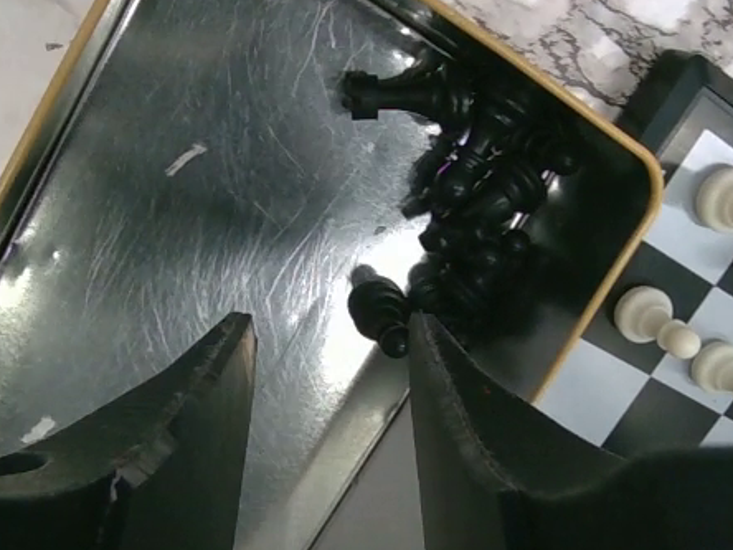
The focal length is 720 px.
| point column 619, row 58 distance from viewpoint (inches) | 7 |
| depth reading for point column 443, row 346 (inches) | 5 |
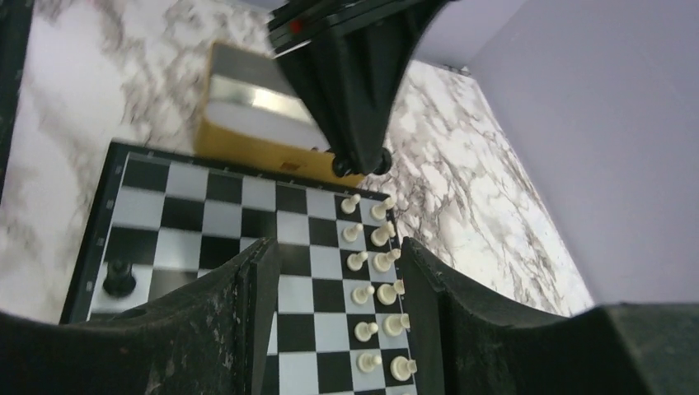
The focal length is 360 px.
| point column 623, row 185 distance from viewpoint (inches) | 22 |
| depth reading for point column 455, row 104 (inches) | 26 |
